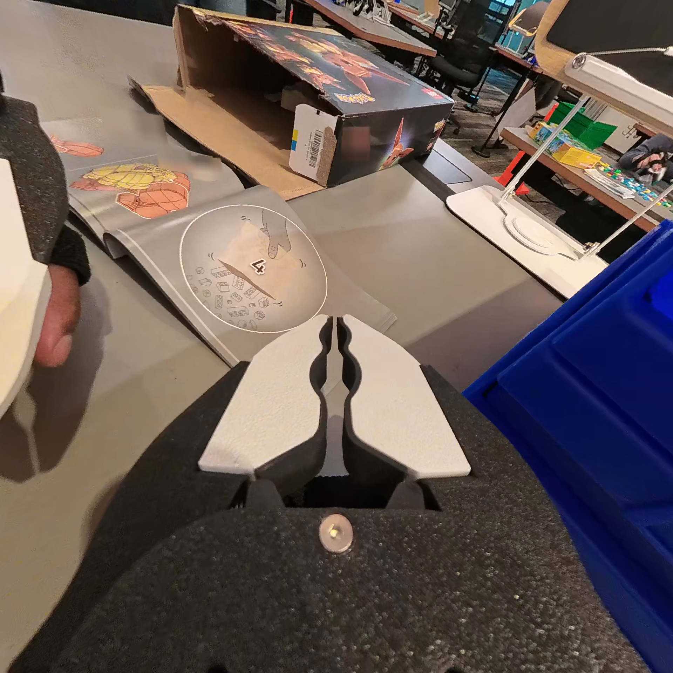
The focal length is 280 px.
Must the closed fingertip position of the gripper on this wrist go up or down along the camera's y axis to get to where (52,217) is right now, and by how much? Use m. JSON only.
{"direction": "up", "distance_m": 0.032}

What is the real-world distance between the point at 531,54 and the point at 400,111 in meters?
4.309

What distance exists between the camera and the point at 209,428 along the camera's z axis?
0.237 ft

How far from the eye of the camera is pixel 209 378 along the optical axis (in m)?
0.170

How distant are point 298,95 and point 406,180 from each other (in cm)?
19.9

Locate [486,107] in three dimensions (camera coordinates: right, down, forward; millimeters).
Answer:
(2230, -3401, 4192)

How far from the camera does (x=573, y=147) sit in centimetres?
119.7

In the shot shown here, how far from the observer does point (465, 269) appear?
1.028 ft

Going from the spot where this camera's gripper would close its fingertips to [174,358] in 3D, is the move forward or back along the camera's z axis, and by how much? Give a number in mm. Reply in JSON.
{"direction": "forward", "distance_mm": 27}

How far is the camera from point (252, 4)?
1686 millimetres

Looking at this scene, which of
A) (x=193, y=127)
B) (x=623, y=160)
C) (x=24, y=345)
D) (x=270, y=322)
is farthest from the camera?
(x=623, y=160)

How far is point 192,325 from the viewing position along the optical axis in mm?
176

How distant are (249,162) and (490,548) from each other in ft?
1.236

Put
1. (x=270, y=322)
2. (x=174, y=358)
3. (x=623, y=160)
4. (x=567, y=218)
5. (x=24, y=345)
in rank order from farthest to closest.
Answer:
(x=623, y=160)
(x=567, y=218)
(x=270, y=322)
(x=174, y=358)
(x=24, y=345)

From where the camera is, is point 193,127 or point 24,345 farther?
point 193,127

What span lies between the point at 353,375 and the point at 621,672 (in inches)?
2.96

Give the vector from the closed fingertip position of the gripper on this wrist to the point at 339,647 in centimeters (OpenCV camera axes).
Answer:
(0.1, 5.1, -10.6)

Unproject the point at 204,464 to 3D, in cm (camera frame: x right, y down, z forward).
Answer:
(-3.0, 2.9, 6.4)

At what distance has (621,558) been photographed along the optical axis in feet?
0.389

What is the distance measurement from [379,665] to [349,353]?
0.074 metres

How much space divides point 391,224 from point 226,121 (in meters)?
0.249

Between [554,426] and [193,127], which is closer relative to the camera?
[554,426]

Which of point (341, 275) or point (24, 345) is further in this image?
point (341, 275)

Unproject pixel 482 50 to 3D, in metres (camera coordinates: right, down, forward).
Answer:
(1.535, -3.016, 2.975)

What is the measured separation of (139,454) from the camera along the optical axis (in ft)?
0.458

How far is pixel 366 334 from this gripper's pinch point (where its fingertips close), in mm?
36

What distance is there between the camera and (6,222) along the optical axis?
8.9 cm
